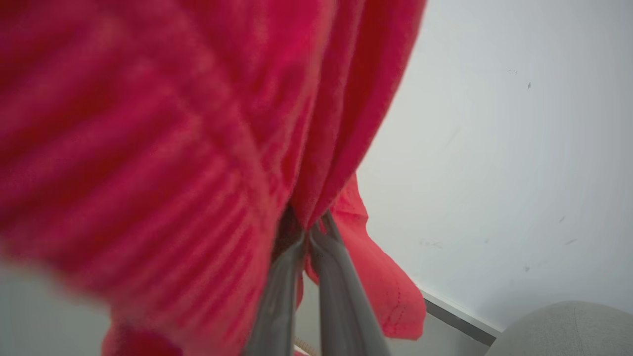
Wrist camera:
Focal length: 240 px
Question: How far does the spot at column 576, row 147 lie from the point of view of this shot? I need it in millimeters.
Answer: 381

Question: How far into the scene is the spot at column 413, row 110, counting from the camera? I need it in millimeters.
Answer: 525

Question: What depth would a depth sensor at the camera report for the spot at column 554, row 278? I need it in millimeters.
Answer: 457

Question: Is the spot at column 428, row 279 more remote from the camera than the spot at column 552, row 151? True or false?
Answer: true

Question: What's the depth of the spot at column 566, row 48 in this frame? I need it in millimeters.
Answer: 349

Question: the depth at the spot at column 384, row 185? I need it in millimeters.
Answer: 623

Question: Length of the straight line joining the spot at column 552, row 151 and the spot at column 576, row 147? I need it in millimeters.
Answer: 33

